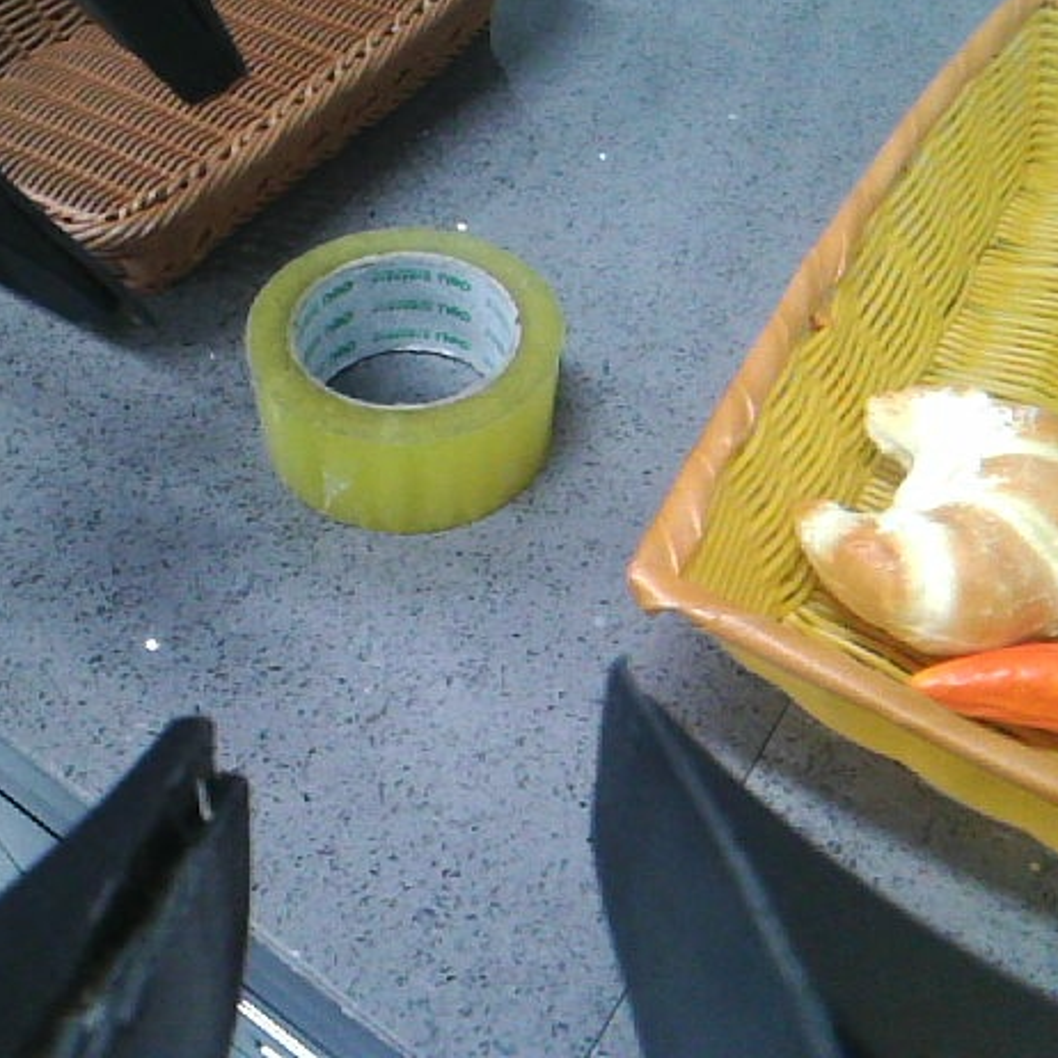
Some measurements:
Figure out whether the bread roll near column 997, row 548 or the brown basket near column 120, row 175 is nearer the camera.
Looks like the bread roll.
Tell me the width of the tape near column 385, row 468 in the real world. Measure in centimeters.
Approximately 10.2cm.
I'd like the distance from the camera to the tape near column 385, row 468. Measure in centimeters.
It's roughly 37.1cm from the lens.
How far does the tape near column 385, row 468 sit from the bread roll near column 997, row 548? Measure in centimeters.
Around 17.9cm.
